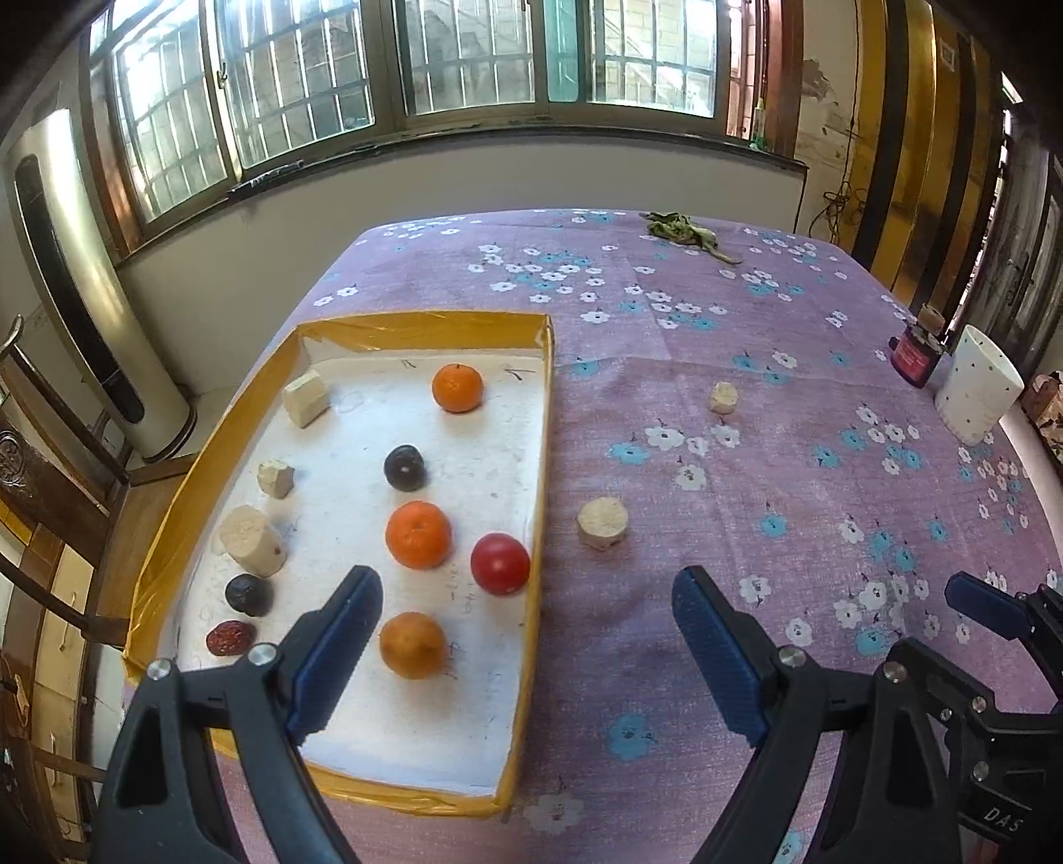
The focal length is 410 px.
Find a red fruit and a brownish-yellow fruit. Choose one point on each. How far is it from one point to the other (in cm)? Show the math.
Red fruit: pixel (500, 563), depth ≈ 18.8 cm
Brownish-yellow fruit: pixel (412, 645), depth ≈ 16.0 cm
Gap in the image plane ≈ 4.9 cm
Depth gap = 18.8 − 16.0 = 2.8 cm
Total distance = √(gap in the image plane² + depth gap²) = √(4.9² + 2.8²) = 5.6 cm
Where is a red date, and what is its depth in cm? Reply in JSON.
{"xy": [230, 639], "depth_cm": 16.5}
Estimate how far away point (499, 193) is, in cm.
106.5
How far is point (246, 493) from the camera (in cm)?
24.4
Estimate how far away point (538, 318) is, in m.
0.299
